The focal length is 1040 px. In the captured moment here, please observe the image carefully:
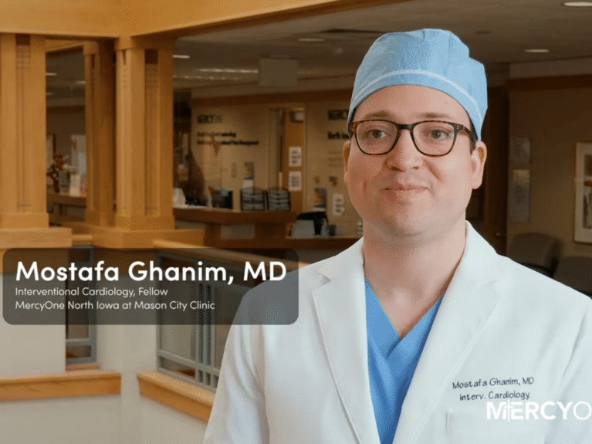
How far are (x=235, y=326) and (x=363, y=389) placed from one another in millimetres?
251

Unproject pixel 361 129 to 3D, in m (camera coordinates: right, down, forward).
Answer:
(0.09, -0.12, 1.37)

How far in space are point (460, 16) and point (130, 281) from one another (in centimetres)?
273

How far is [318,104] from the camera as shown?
14.0m

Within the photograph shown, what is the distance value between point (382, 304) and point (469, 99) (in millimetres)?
301

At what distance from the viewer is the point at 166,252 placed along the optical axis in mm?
6763

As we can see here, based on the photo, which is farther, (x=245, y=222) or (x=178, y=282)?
(x=245, y=222)

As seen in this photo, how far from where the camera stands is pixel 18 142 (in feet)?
22.9

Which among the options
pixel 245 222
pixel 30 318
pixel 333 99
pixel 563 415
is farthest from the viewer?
pixel 333 99

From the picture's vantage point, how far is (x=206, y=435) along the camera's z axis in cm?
157

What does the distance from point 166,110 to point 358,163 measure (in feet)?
20.1

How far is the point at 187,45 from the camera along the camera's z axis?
28.4 feet

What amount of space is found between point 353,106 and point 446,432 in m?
0.46

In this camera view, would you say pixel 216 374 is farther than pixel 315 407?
Yes

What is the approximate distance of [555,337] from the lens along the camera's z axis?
1334mm

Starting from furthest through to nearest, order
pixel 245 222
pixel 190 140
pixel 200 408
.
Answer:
1. pixel 190 140
2. pixel 245 222
3. pixel 200 408

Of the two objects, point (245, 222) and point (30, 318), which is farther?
point (245, 222)

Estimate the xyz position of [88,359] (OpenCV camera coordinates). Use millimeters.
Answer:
(-1382, 915, 6979)

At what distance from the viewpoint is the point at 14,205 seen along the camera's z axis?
22.8ft

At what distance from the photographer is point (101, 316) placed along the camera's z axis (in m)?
6.96

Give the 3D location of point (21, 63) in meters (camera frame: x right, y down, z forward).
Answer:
(-1.82, -1.05, 6.95)

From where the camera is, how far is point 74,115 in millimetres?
20691

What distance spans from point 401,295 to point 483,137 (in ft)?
31.9
